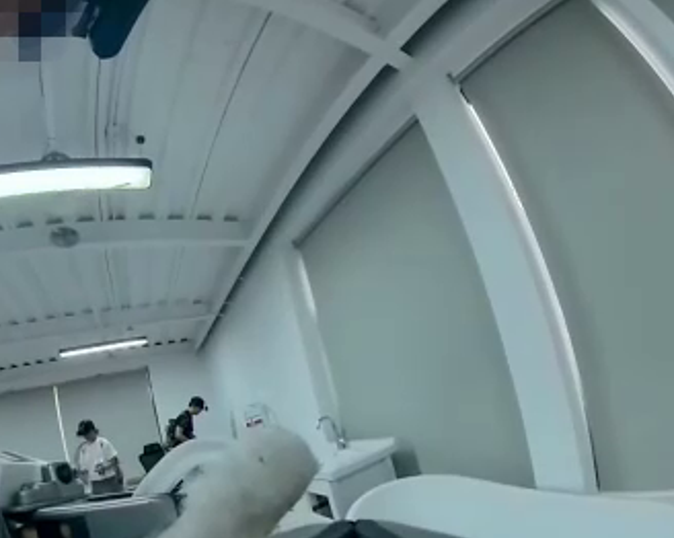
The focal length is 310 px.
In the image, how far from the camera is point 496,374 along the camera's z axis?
1265mm

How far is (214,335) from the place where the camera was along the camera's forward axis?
4310 millimetres

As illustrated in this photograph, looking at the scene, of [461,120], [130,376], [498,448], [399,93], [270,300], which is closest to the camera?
[498,448]

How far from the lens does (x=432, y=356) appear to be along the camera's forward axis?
5.172 feet

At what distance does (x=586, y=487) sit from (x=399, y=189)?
5.815 ft

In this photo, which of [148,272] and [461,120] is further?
[148,272]

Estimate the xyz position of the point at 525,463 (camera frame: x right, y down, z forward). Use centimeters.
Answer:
(86.0, 83.4, 106.4)

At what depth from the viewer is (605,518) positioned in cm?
59.5

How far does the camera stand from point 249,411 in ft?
9.549

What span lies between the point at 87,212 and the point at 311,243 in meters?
1.768

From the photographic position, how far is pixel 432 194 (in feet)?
5.525

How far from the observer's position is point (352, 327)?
213.9cm

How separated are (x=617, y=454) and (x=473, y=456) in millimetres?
699

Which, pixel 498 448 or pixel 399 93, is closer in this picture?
pixel 498 448

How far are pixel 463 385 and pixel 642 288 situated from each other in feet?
2.990

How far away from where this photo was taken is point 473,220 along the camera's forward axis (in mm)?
1306

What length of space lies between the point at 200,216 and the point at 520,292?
2.526 meters

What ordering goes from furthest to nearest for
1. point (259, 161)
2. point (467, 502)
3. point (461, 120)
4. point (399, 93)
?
1. point (259, 161)
2. point (399, 93)
3. point (461, 120)
4. point (467, 502)

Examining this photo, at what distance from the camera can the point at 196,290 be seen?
12.678ft

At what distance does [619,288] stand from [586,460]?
0.680 metres

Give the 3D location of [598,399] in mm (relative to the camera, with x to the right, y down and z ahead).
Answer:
(1028, 446, 897)

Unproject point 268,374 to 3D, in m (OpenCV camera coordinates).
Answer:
(-0.709, 1.034, 2.964)

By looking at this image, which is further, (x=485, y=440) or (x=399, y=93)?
(x=399, y=93)
